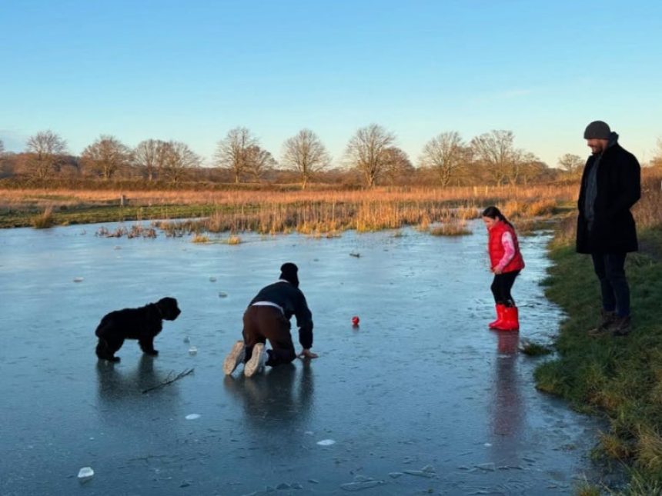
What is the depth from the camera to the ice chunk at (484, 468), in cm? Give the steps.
Edges: (474, 467), (495, 467)
True span across the view ≈ 12.5 cm
Span in the image = 495 - 474 = 21 px
Focal length ≈ 630 px
Distance = focal length × true span / span in the image = 630 × 12.5 / 21 = 375.0 cm
